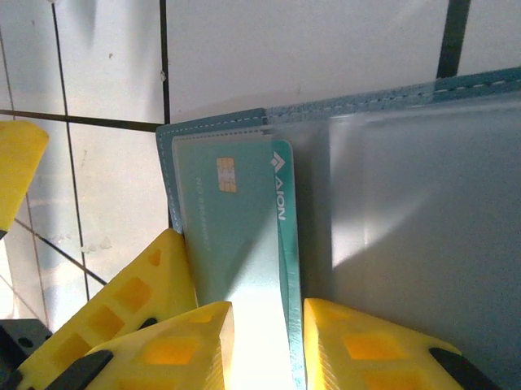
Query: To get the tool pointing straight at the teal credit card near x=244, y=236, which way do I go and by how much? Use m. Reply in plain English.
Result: 0.007 m to the left and 0.018 m up, roughly.
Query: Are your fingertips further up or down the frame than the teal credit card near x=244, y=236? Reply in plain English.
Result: In the frame, the fingertips appear further down.
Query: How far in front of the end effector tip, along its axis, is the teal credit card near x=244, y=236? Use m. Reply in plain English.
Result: It's 0.016 m.
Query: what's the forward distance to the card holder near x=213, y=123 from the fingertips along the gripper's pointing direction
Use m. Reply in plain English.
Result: Close to 0.041 m.
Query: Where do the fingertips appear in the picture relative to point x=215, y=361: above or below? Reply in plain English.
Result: In the picture, the fingertips are above point x=215, y=361.
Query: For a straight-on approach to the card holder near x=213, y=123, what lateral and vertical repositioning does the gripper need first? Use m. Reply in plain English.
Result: Jog 0.018 m to the left and 0.047 m up.
